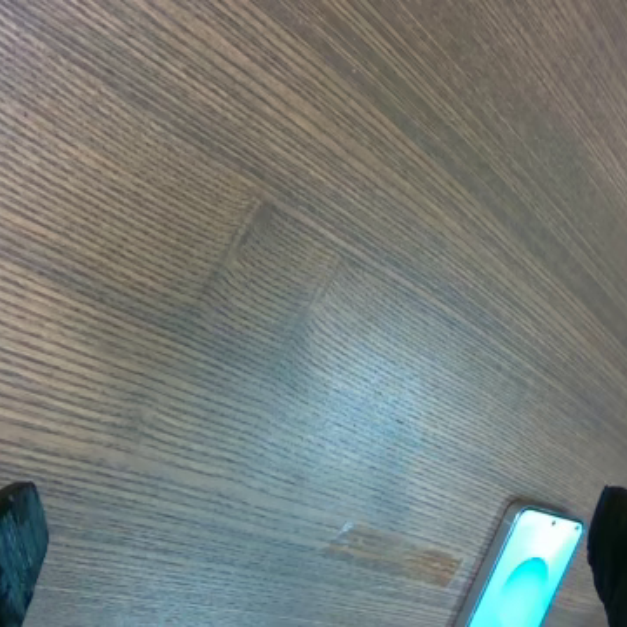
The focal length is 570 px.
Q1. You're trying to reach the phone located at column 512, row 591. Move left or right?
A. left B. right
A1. B. right

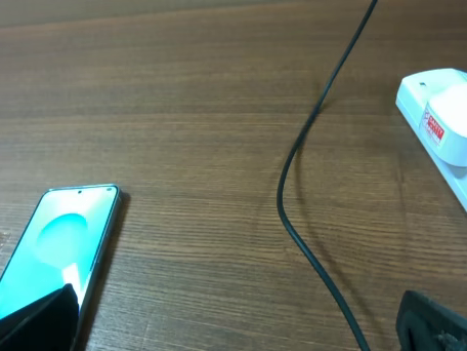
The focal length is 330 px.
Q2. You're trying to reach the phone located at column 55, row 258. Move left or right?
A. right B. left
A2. B. left

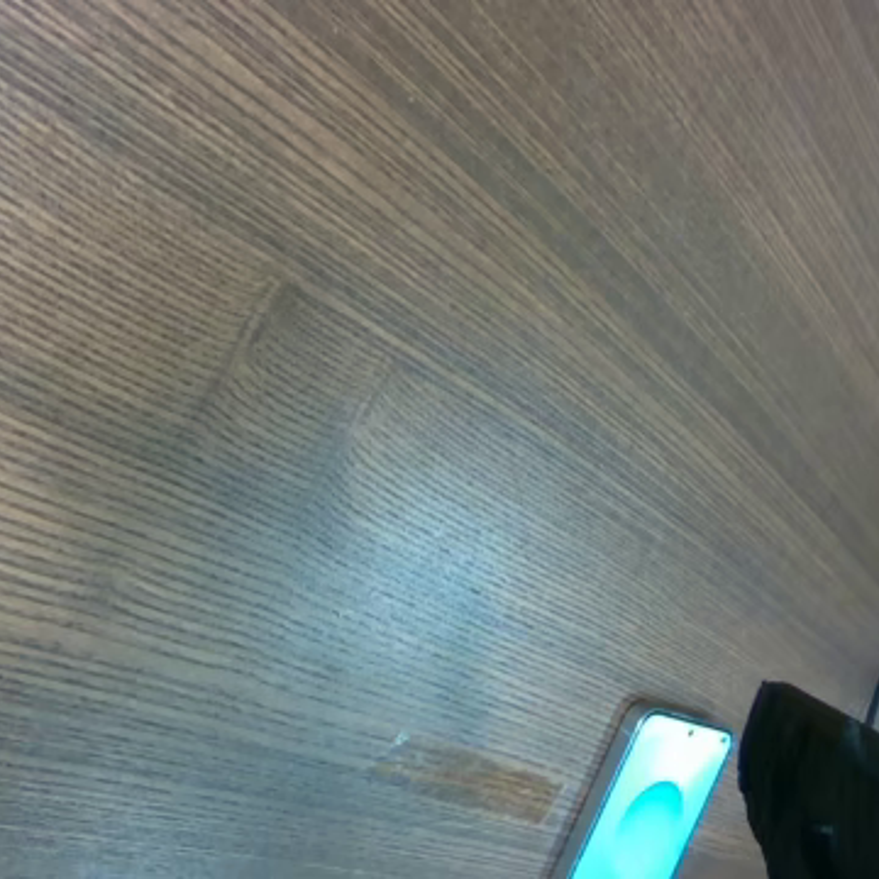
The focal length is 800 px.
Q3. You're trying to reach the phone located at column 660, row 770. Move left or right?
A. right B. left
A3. A. right

